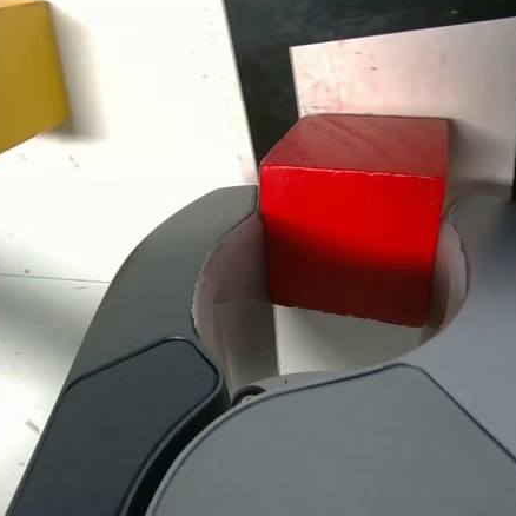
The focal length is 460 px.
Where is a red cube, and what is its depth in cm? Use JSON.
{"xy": [352, 185], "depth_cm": 10.0}
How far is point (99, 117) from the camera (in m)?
0.17
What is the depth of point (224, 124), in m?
0.15
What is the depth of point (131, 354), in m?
0.07
